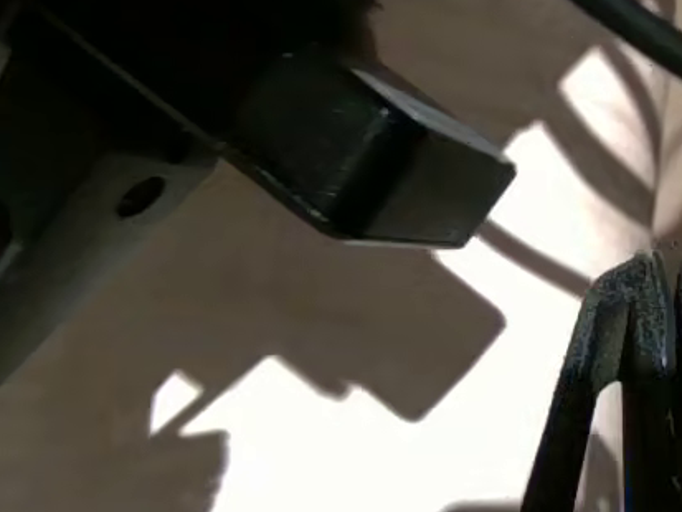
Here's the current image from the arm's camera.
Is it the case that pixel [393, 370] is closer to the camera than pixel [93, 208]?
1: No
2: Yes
1
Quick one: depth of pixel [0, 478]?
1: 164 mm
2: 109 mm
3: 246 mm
3
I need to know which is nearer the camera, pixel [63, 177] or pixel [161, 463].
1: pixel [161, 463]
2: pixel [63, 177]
2
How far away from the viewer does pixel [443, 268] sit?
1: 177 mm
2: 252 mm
2
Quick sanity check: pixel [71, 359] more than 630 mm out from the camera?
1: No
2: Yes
1
